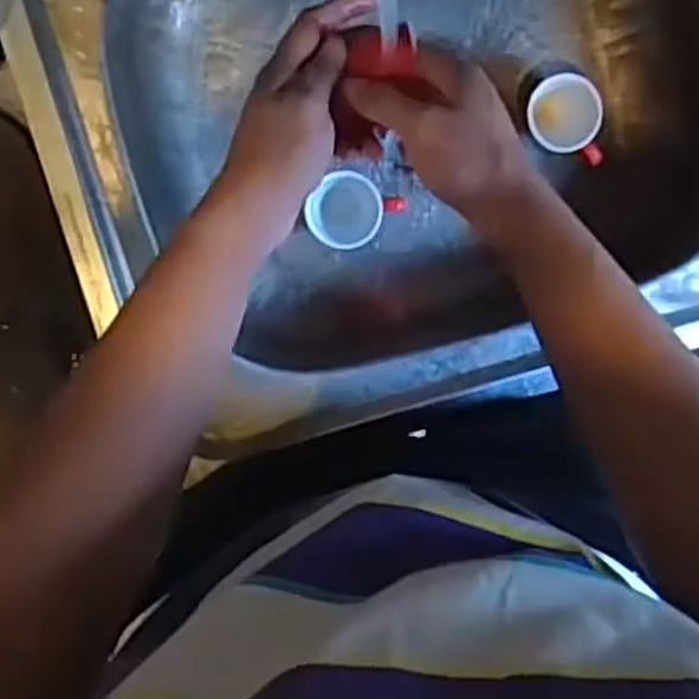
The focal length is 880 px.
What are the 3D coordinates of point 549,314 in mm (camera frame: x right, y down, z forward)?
(104, -19, 451)

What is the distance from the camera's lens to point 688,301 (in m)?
0.675

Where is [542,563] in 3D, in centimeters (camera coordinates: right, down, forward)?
(7.6, 8.3, 35.0)

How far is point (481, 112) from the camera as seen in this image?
46.8 cm

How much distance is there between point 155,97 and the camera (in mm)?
716

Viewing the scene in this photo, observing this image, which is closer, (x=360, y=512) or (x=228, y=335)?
(x=360, y=512)

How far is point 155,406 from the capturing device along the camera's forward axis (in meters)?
0.415

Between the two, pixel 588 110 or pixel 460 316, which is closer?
pixel 588 110

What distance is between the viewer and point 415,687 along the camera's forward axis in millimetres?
303

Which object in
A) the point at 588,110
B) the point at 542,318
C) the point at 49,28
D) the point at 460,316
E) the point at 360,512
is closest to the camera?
the point at 360,512

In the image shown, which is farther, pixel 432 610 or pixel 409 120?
pixel 409 120

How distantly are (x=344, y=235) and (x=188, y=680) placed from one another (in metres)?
0.468

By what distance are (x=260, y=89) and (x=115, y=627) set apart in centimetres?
28.8

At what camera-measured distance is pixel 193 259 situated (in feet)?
1.464

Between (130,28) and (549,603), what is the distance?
545mm

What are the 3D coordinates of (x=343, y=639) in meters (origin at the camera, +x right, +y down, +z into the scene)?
(-0.002, 0.098, 0.313)

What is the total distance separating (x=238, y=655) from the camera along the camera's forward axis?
0.309 m

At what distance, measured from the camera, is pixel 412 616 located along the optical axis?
1.061 feet

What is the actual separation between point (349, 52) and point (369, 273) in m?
0.286

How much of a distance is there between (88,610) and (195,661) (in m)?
0.084

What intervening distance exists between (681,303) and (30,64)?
0.513 meters

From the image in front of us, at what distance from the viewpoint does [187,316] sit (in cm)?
43.7

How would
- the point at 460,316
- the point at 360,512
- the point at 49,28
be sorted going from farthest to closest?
the point at 460,316
the point at 49,28
the point at 360,512
